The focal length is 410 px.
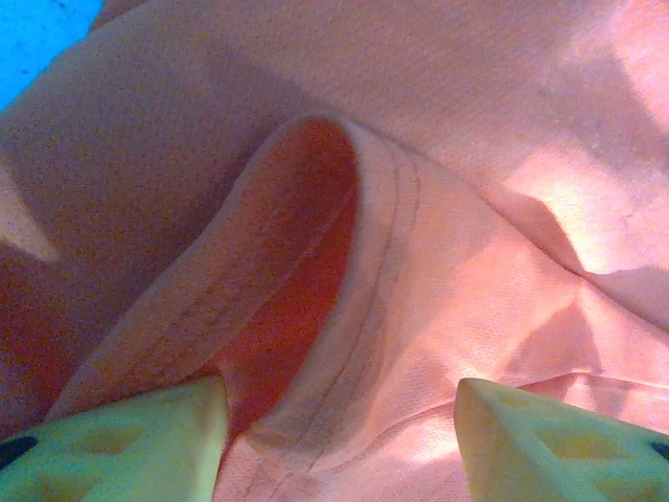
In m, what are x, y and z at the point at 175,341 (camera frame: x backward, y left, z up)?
(-0.079, 0.031, -0.018)

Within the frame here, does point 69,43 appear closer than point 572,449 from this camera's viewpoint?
No

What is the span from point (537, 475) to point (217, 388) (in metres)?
0.062

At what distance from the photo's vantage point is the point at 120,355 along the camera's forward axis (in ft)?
0.249

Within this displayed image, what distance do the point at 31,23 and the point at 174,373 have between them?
0.273ft

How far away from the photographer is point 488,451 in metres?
0.074

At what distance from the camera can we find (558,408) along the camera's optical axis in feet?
0.240

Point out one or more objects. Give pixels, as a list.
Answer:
- t-shirt [345,282]

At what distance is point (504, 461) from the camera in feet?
0.219

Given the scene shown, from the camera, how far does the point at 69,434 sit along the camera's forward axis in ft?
0.214

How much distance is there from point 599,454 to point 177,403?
7.3 cm

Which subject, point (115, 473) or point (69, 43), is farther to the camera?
point (69, 43)

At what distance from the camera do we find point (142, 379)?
78 millimetres

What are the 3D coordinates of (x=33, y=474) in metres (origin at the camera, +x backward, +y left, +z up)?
(-0.056, 0.042, -0.031)

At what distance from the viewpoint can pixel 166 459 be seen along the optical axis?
2.50 inches

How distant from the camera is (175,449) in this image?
0.066 meters
